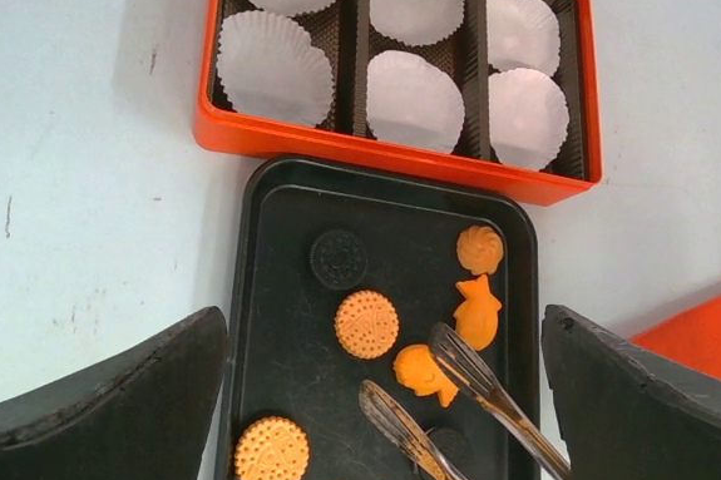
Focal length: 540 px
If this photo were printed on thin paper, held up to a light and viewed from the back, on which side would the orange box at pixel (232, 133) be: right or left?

Right

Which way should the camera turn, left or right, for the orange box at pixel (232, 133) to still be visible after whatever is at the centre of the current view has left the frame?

Left

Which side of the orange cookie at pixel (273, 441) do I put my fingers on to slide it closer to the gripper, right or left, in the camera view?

Left

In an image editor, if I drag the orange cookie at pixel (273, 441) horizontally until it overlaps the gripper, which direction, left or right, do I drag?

Right

